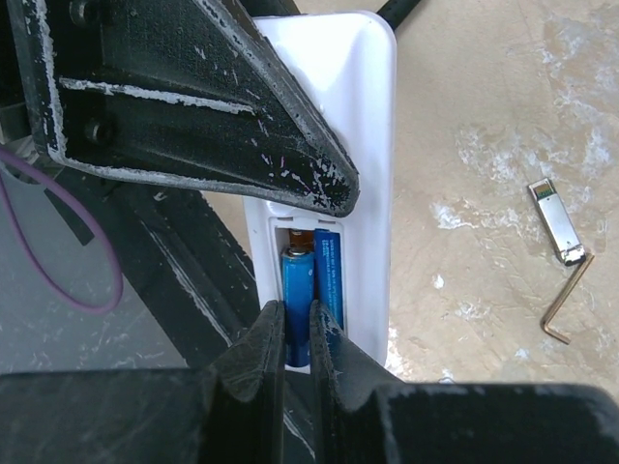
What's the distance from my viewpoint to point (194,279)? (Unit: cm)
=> 35.9
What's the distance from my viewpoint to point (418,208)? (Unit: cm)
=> 30.4
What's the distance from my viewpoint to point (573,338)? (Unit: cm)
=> 28.8
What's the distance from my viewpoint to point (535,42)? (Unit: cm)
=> 27.3
